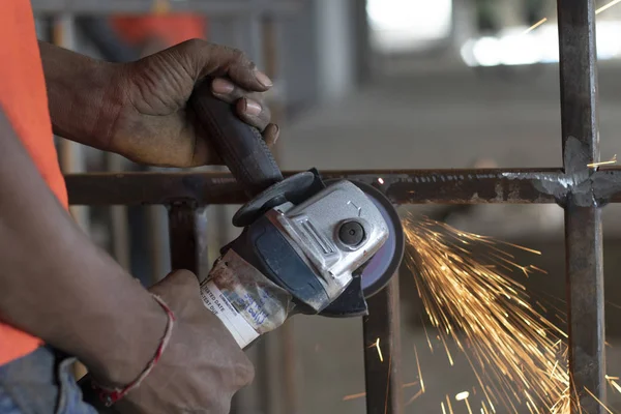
**What's the distance between the angle grinder seen at (290,240) and the horizontal metal bar seen at (384,181) (millimetres)? Reply in plain English.**
The distance from the angle grinder seen at (290,240) to the horizontal metal bar seen at (384,181) is 162 mm.

**The spot at (178,107) closer than the spot at (62,297)? Yes or no?**
no

**How far does the camera sit from the red string bracelet seen at (123,391) (millimetres)? Reply in plain English.**
Looking through the camera, the red string bracelet seen at (123,391) is about 970 mm away.

